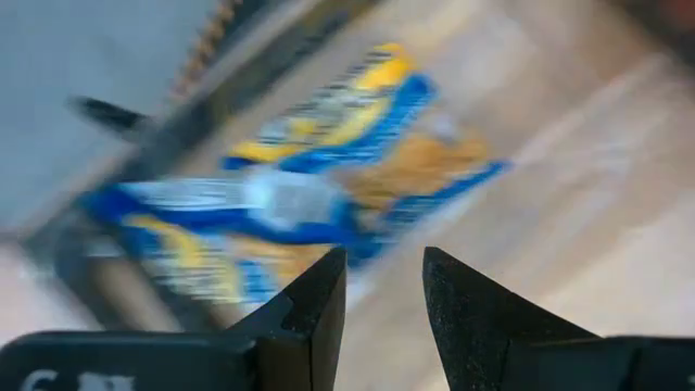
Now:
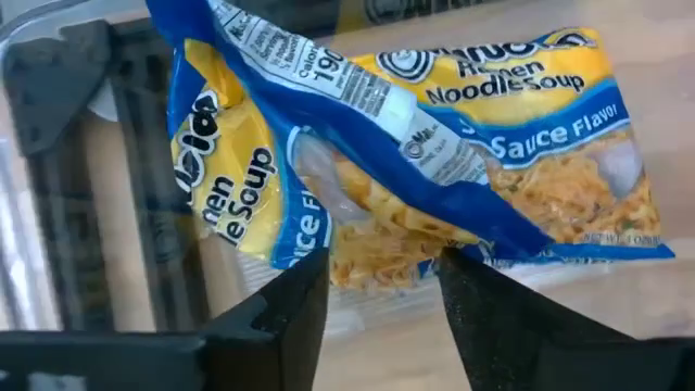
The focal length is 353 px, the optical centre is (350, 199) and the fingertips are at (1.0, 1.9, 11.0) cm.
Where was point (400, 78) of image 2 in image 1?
[275, 145]
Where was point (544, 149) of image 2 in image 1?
[388, 140]
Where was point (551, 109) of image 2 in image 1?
[378, 114]
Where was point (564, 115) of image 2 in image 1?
[388, 114]
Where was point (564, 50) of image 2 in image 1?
[373, 71]
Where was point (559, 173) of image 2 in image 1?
[408, 150]
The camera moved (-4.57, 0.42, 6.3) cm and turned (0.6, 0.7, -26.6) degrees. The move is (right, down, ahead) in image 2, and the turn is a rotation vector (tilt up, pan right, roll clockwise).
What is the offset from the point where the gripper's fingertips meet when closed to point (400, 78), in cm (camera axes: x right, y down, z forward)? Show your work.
Match in image 1: (275, 145)
Lens distortion: small
Without the rotation = (275, 145) rotated by (-0.6, -0.7, 26.6) degrees = (302, 120)
Disparity in x = 302 - 400 = -98 px
Pixels from centre = 302 - 350 = -48 px
Depth = (focal length * move right - pixels from centre * move ahead) / disparity = (353 * (-4.57) - (-48) * 6.3) / (-98) = (-1613.21 - (-302.4)) / (-98) = -1310.81 / (-98) = 13.4 cm
Right of the camera = (x - centre x) * depth / focal length = (400 - 350) * 13.4 / 353 = 1.9 cm
Down from the camera = (y - centre y) * depth / focal length = (78 - 199) * 13.4 / 353 = -4.6 cm
From the fingertips = (right, down, depth) - fingertips = (1.9, -4.6, 13.4) - (1.0, 1.9, 11.0) = (0.9, -6.5, 2.4) cm
Between the fingers? no
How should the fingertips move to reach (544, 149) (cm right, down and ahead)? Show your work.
Match in image 1: (388, 140)
Lens distortion: small
Without the rotation = (388, 140) rotated by (-0.6, -0.7, 26.6) degrees = (405, 166)
Disparity in x = 405 - 544 = -139 px
Pixels from centre = 405 - 350 = 55 px
Depth = (focal length * move right - pixels from centre * move ahead) / disparity = (353 * (-4.57) - 55 * 6.3) / (-139) = (-1613.21 - 346.5) / (-139) = -1959.71 / (-139) = 14.1 cm
Right of the camera = (x - centre x) * depth / focal length = (544 - 350) * 14.1 / 353 = 7.7 cm
Down from the camera = (y - centre y) * depth / focal length = (149 - 199) * 14.1 / 353 = -2.0 cm
From the fingertips = (right, down, depth) - fingertips = (7.7, -2.0, 14.1) - (1.0, 1.9, 11.0) = (6.7, -3.9, 3.1) cm
Between the fingers? no
